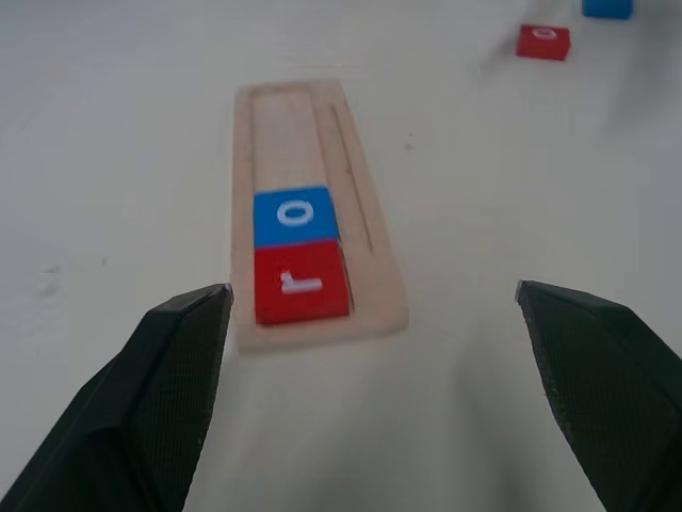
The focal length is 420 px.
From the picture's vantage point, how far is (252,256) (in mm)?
169

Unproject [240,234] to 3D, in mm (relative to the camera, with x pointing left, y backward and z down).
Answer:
(43, -178, -10)

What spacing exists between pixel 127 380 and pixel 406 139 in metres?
0.188

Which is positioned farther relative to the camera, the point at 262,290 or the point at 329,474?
the point at 262,290

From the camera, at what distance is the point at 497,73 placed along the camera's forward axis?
0.265 meters

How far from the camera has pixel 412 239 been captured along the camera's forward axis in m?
0.175

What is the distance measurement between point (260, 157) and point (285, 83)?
0.073 metres

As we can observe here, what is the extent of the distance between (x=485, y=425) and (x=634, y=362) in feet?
0.217

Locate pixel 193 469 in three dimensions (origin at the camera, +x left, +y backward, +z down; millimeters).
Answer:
(27, -76, 39)

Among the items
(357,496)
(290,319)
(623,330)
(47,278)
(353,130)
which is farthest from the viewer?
(353,130)

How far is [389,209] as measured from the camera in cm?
18.7

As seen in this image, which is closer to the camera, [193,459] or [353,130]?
[193,459]

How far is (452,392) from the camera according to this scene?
0.131 metres

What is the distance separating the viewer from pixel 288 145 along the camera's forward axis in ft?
0.716

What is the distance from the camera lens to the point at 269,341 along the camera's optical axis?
0.146 meters

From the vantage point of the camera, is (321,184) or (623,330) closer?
(623,330)

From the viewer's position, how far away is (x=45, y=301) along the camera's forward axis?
159 millimetres

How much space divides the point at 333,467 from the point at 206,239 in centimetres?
10.6

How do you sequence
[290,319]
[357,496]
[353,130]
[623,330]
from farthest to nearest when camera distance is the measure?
[353,130], [290,319], [357,496], [623,330]

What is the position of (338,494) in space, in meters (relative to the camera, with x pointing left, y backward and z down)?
(0.001, -0.113, 0.064)

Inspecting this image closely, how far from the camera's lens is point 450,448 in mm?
120

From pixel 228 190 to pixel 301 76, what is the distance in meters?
0.111

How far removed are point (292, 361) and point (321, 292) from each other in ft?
0.081
